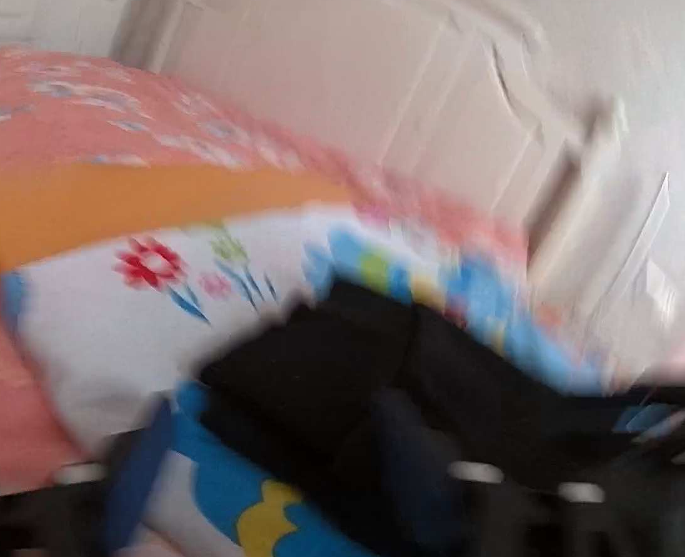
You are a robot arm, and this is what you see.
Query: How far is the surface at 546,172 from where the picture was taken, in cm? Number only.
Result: 87.0
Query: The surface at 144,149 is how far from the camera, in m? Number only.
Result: 0.413
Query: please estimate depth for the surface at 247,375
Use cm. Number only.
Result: 15.5
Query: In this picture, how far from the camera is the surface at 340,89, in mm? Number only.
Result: 1027
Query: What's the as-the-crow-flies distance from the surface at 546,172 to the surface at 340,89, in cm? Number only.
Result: 61.0
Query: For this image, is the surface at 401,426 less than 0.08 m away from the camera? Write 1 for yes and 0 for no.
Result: 0
